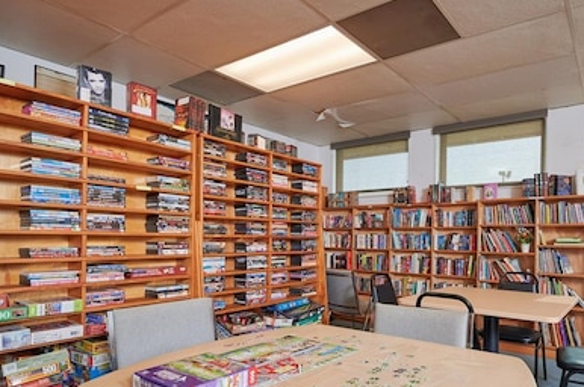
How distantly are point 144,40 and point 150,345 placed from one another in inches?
89.1

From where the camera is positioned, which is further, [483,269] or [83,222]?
[483,269]

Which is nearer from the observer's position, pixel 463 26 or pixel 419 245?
pixel 463 26

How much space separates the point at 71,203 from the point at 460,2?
263cm

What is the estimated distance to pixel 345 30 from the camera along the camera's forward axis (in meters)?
2.75

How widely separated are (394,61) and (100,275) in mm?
2643

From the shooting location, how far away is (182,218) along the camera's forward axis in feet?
10.2

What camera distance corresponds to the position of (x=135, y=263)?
9.95ft

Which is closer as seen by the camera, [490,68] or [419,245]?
[490,68]

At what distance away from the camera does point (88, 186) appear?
2628 mm

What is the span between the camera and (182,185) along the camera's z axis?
3119 millimetres

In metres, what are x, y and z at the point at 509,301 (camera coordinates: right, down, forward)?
(1.63, 0.81, 2.49)

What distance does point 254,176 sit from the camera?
12.1 feet

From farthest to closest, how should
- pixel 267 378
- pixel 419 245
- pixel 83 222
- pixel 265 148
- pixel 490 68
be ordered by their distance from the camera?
pixel 419 245
pixel 265 148
pixel 490 68
pixel 83 222
pixel 267 378

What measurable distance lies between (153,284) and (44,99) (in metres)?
1.37

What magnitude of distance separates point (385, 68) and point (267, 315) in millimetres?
2455

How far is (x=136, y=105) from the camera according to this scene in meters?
2.90

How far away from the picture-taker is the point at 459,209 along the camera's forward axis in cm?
444

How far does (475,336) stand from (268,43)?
2.94 m

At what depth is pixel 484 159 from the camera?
4.39m

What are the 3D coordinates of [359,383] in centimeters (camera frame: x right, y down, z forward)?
(21, 59, 109)

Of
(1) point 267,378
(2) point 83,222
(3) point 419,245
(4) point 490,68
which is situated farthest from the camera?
(3) point 419,245

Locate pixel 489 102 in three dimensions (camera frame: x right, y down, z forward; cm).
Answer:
(210, -96, 378)
